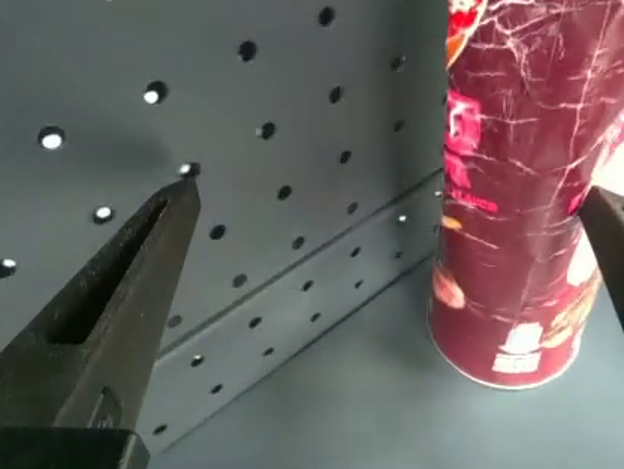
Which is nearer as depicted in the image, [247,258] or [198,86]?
[198,86]

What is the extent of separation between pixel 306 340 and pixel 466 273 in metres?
0.088

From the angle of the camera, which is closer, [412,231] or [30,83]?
[30,83]

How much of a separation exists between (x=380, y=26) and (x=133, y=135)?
0.249 ft

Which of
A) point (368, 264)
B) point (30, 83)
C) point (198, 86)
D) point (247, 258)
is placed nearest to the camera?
point (30, 83)

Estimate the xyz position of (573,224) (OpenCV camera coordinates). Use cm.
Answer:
(7.2, -0.3, 13.0)

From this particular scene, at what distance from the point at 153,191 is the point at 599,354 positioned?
0.190m

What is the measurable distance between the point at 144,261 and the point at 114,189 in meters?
0.031

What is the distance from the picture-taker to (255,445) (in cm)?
19.5

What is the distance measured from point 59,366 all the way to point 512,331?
0.135 metres

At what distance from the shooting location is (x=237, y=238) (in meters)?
0.157

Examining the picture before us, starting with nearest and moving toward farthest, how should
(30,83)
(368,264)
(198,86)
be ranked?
(30,83)
(198,86)
(368,264)

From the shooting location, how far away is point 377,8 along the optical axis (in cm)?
13.7

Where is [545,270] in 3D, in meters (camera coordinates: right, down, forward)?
(0.069, 0.011, 0.140)

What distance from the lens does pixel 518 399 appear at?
7.61 inches

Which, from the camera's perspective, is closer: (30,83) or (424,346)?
(30,83)

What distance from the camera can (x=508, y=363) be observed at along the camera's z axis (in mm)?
172

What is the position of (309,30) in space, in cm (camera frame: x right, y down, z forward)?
(-0.1, -5.3, 12.8)

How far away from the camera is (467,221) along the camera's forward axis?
14.1 centimetres

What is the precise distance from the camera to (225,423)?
20.2cm

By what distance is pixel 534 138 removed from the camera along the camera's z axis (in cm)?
11.2

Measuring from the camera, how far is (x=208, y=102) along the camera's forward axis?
0.124m

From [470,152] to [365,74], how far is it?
0.044 metres
